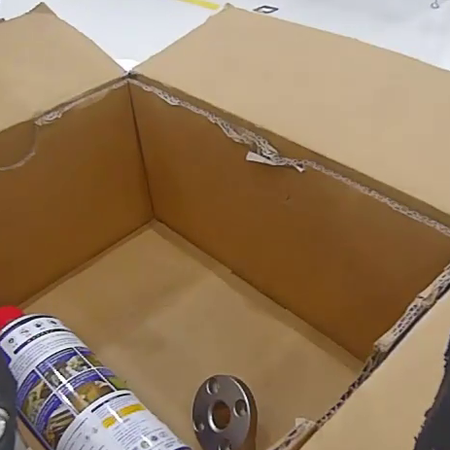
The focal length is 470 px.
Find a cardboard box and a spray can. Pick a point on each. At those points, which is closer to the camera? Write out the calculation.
Cardboard box: at (227, 207), depth ≈ 39.0 cm
Spray can: at (115, 449), depth ≈ 26.9 cm
Compare the depths: 26.9 < 39.0
Closer: spray can
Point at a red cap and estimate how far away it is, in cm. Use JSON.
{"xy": [7, 314], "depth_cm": 35.6}
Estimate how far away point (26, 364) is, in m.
0.310
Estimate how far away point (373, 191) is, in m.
0.278
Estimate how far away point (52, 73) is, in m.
0.369
